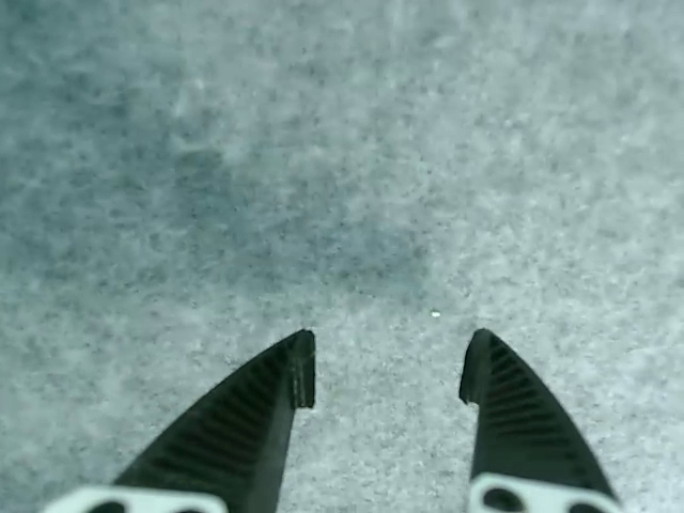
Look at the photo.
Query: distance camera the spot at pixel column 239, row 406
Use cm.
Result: Depth: 9.7 cm.
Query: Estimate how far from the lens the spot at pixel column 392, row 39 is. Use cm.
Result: Close to 11.3 cm.
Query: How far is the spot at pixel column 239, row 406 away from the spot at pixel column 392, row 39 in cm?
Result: Around 8.9 cm, point to point.
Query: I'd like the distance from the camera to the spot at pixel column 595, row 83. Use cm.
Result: Its depth is about 11.7 cm.
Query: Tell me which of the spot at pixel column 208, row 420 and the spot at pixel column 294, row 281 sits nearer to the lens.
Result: The spot at pixel column 208, row 420, it seems.
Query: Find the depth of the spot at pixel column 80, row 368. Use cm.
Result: Its depth is about 14.5 cm.
